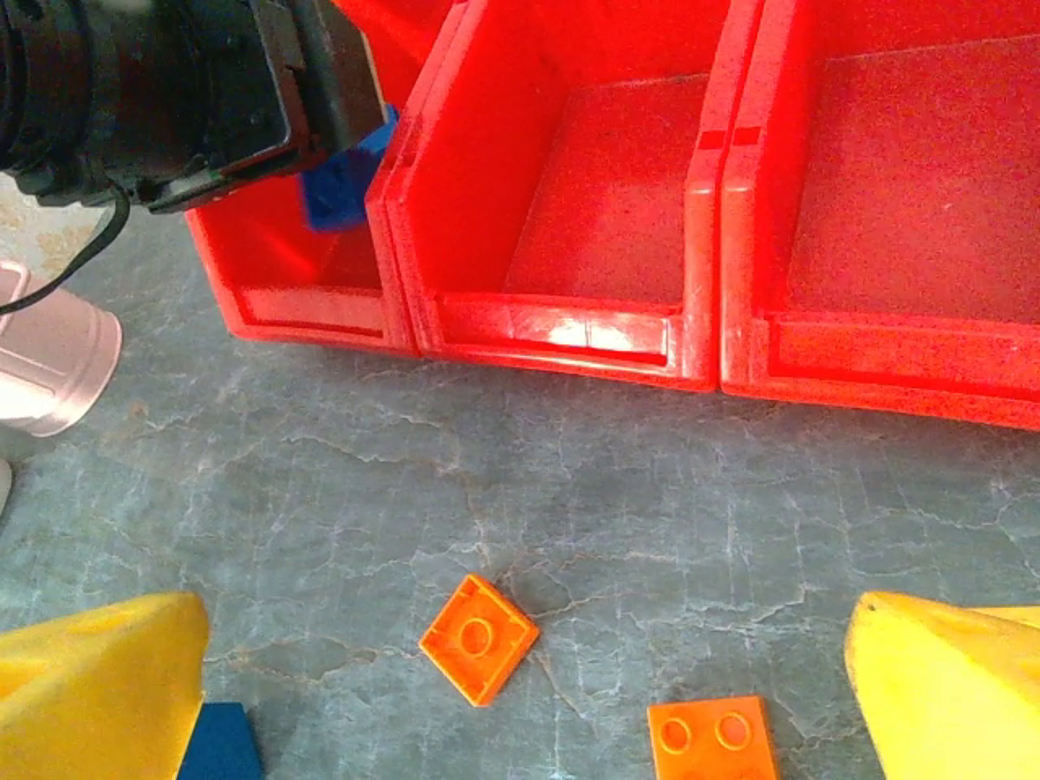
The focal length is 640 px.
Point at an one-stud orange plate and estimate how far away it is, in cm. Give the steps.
Position in the image: (480, 639)
Endpoints: (448, 678), (509, 600)
Size in pixels = sqrt((509 - 448)^2 + (678 - 600)^2) = 99 px
Real size: about 3.4 cm
Depth = focal length * real size / size in pixels = 640 * 3.4 / 99 = 22.0 cm
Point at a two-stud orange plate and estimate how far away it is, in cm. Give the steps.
Position in the image: (710, 740)
Endpoints: (653, 747), (771, 736)
Size in pixels = sqrt((771 - 653)^2 + (747 - 736)^2) = 119 px
Real size: about 3.3 cm
Depth = focal length * real size / size in pixels = 640 * 3.3 / 119 = 17.7 cm
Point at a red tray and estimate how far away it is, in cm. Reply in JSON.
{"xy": [553, 317], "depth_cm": 22.5}
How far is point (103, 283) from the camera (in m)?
0.450
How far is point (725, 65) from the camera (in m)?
0.193
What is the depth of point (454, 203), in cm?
25.2
